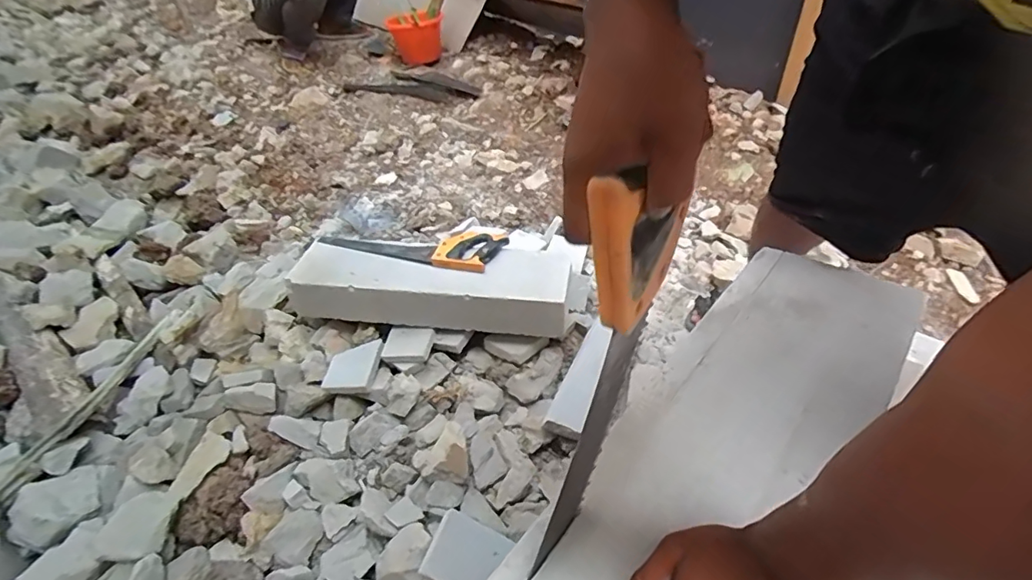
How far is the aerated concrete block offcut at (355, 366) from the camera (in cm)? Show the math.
Edges: (321, 387), (382, 340)
Real span: about 16.0 cm
Span in pixels = sqrt((382 - 321)^2 + (387 - 340)^2) = 77 px
Focal length: about 520 px
Depth = focal length * real span / span in pixels = 520 * 16.0 / 77 = 108.1 cm
